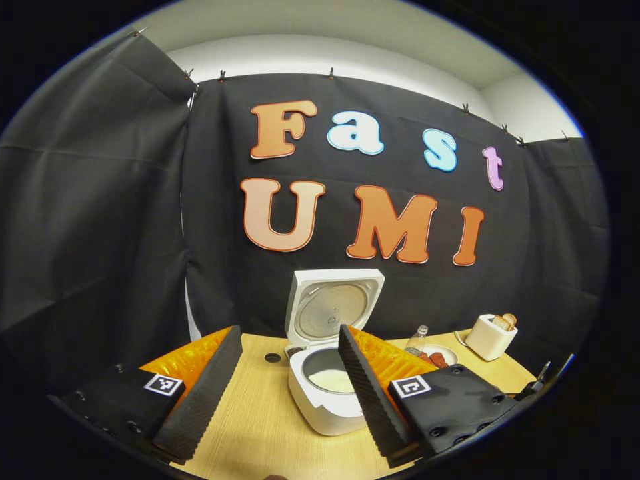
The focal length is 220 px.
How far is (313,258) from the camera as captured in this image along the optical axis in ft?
2.776

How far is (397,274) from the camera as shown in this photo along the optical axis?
84.8 cm

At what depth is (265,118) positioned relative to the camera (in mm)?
768

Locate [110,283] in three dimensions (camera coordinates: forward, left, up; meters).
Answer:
(0.387, 0.615, -0.148)

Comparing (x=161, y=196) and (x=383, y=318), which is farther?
(x=383, y=318)

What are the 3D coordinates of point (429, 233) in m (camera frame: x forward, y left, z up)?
(0.832, -0.474, 0.032)

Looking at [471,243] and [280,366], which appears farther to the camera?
[471,243]

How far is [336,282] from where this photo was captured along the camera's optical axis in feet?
1.550

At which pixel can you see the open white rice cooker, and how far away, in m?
(331, 393), 0.340 m

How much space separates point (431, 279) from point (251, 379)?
0.845 metres

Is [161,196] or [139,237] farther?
[161,196]

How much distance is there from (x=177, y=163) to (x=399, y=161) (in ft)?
3.145

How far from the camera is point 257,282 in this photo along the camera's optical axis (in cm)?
88.2

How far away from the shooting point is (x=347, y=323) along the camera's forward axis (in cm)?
54.5

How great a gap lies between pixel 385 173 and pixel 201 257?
2.960 ft

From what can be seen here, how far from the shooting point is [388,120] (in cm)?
77.7

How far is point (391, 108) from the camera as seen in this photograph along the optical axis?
771mm

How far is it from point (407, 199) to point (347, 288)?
53.9 centimetres
